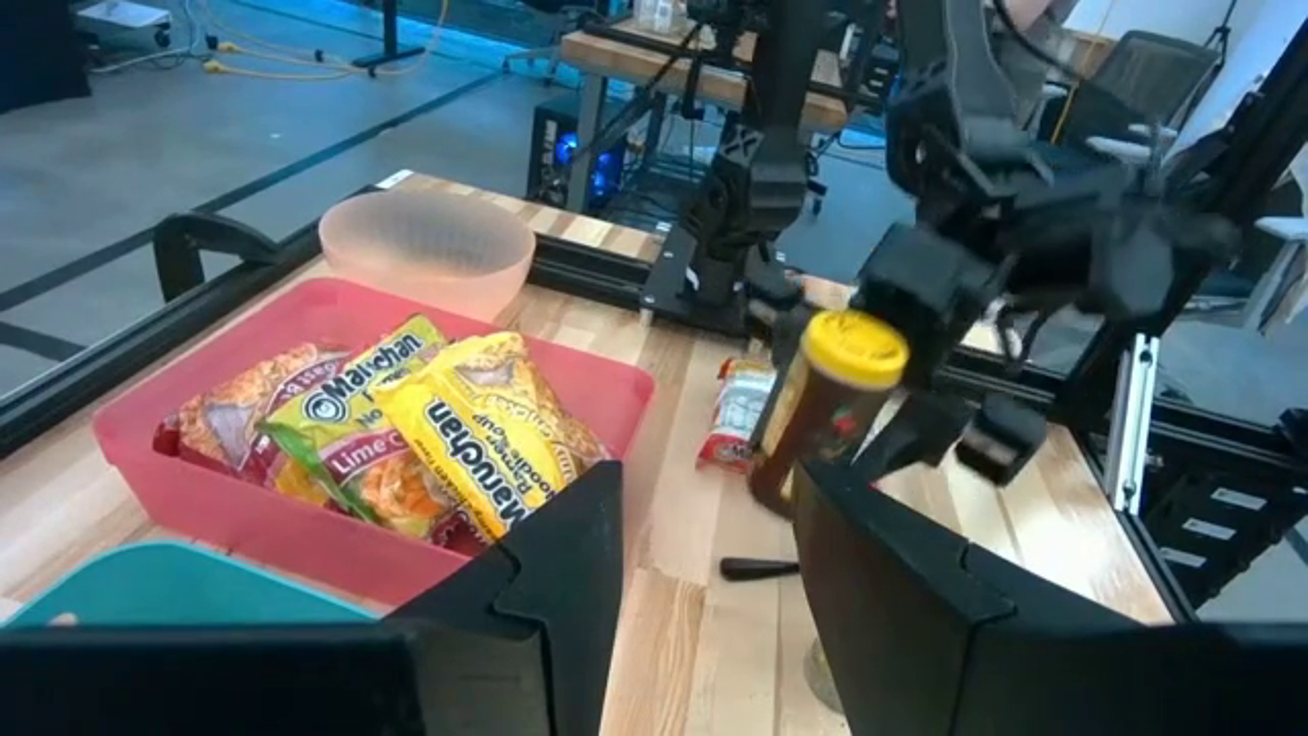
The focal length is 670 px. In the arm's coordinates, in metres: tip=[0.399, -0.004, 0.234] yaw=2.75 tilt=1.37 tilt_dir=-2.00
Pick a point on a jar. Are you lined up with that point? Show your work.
Jar: pixel (818, 409)
Going straight down, the gripper lands: below the picture
Error right in the picture: about 0.085 m
Error up in the picture: about 0.177 m
Picture right, in the arm's axes = (cos(yaw), sin(yaw)) = (cos(2.75), sin(2.75)) = (-0.924, 0.382)
Picture up, in the arm's axes = (-sin(yaw), cos(yaw)) = (-0.382, -0.924)
Move = error right * picture right + error up * picture up = 0.085 * (-0.924, 0.382) + 0.177 * (-0.382, -0.924) = (-0.146, -0.131) m
Target = tip + move = (0.399, -0.004) + (-0.146, -0.131) = (0.253, -0.135) m
Distance to move = sqrt((-0.146)^2 + (-0.131)^2) = 0.196 m
Lined up (within 0.02 m)? 0.196 >= 0.02, so no
